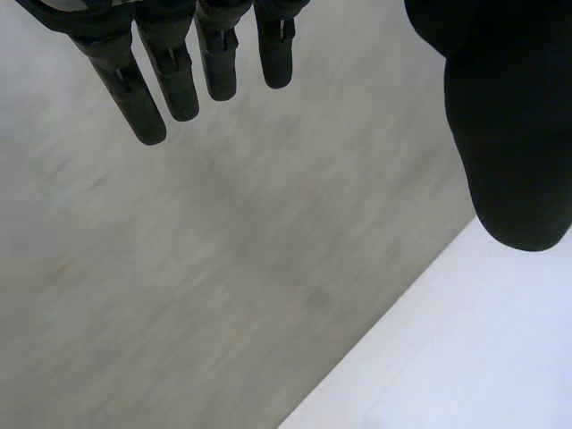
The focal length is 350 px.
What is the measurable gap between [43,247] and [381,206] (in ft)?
1.889

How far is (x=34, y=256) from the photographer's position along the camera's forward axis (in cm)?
52.2

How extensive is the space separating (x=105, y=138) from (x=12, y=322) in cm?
30.7

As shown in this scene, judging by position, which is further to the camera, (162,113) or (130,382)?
(162,113)

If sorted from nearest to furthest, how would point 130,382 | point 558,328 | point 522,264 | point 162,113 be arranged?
point 558,328
point 522,264
point 130,382
point 162,113

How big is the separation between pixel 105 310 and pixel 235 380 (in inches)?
8.92

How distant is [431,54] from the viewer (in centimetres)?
79.3

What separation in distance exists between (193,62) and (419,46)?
505 mm

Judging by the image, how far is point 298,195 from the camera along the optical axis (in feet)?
2.110

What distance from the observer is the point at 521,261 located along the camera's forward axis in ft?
1.443

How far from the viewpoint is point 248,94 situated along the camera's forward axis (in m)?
0.663

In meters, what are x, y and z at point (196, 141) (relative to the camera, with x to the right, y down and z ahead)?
(-0.160, -0.134, 0.619)

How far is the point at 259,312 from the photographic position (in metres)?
0.583

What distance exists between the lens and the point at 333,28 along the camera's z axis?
74.3 centimetres

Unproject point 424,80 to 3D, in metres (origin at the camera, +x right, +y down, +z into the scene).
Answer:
(0.303, -0.302, 0.770)

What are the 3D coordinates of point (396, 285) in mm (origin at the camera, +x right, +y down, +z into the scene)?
(203, 126, 650)

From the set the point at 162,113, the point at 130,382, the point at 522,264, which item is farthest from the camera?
the point at 162,113

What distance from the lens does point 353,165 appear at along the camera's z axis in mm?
683

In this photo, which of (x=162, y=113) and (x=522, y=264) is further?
(x=162, y=113)

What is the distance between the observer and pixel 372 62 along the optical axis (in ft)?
2.452

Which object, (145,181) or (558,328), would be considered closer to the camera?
(558,328)

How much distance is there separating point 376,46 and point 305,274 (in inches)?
20.47

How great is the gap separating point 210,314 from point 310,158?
0.331 m
